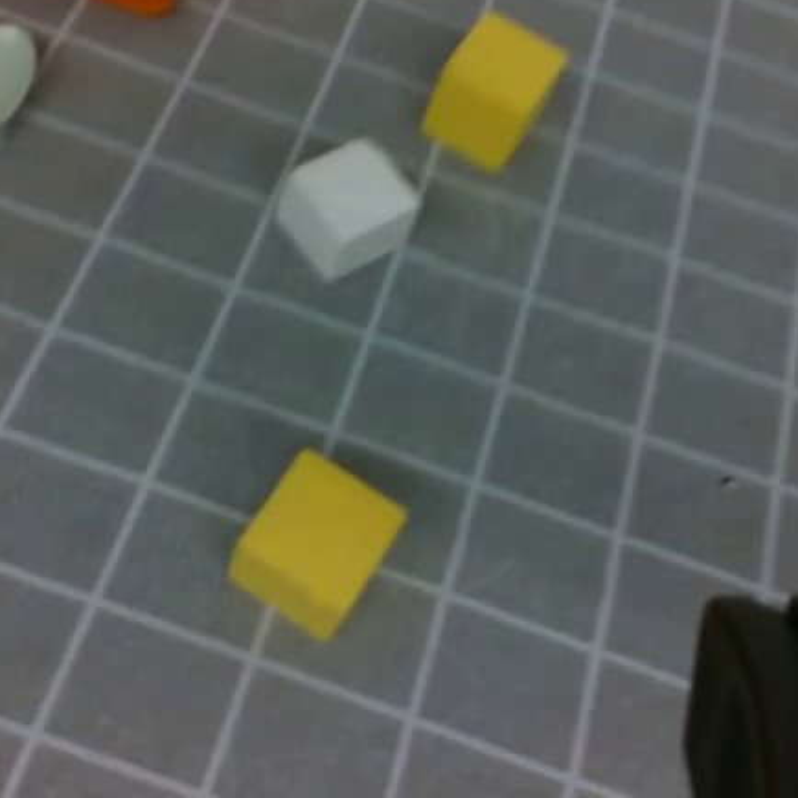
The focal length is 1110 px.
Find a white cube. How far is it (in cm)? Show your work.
Position in the image: (348, 208)
Edge pixels: (299, 246), (395, 170)
Span in the image = √((395 - 299)² + (246 - 170)²) = 122 px
Actual span ≈ 4.3 cm
Distance = focal length × actual span / span in the image = 1110 × 4.3 / 122 = 39.1 cm
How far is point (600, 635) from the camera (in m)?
0.352
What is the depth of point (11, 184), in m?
0.392
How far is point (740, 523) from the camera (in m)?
0.380
